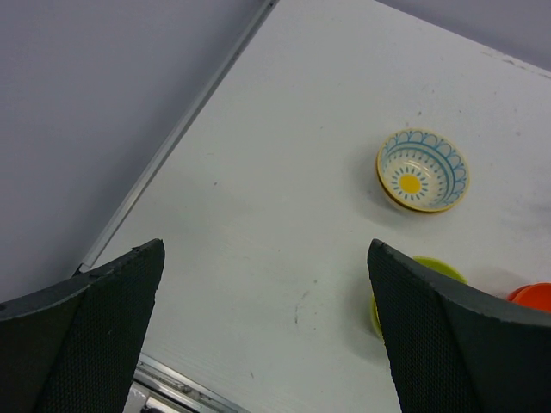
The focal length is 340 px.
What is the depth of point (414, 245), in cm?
46.2
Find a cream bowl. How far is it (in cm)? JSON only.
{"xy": [423, 169], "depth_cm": 47.8}
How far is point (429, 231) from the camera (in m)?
0.471
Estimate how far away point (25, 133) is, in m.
0.309
